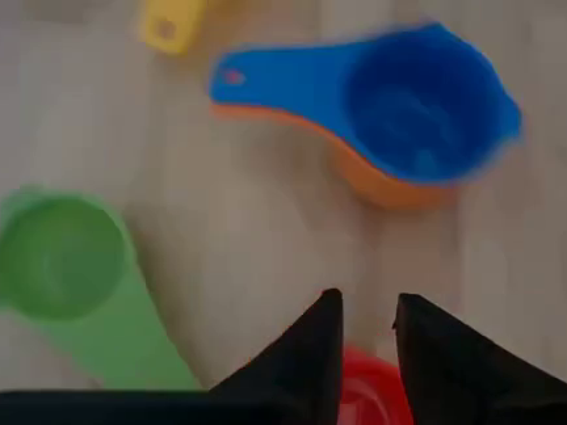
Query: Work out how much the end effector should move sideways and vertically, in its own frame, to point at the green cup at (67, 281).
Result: Go 14.2 centimetres left and 3.3 centimetres down.
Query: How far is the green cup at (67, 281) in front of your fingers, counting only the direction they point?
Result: 9.0 centimetres more.
